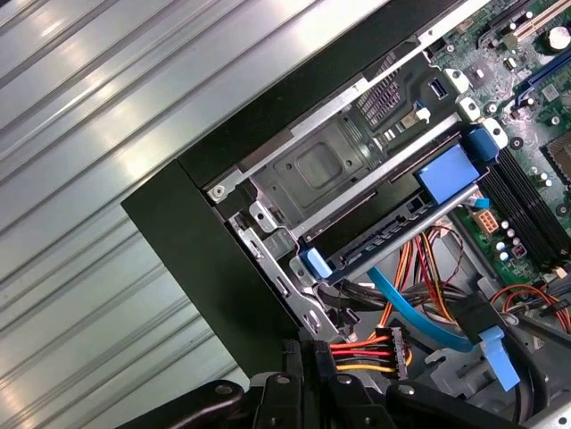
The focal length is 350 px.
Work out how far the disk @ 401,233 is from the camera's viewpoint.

20cm.

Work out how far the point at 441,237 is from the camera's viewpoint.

32cm.

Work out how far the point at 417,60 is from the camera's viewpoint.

19cm.

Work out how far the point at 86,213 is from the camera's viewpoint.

35cm.

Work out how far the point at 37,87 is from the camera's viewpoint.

34cm.

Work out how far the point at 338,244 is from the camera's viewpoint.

19cm.

